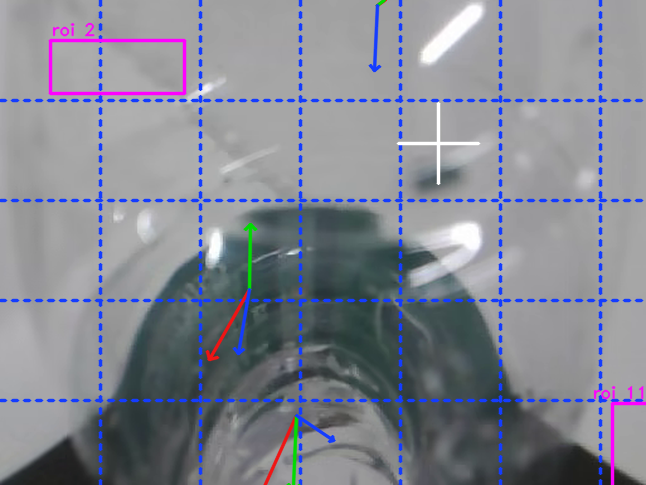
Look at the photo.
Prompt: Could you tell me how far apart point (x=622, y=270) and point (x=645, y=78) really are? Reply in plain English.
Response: 133mm or so.

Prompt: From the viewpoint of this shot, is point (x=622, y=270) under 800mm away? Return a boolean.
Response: True

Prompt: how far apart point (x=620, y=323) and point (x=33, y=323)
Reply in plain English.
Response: Roughly 390mm.

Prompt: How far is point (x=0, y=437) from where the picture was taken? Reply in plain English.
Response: It's 306mm away.

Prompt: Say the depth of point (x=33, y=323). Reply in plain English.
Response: Depth: 341mm.

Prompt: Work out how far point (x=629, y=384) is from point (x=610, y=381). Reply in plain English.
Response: Around 13mm, point to point.

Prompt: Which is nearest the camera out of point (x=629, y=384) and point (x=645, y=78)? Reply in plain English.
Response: Point (x=645, y=78) is closest.

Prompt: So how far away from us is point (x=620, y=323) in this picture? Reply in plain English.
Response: Roughly 454mm from the viewpoint.

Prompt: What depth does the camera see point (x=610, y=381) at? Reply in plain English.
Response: Its depth is about 484mm.

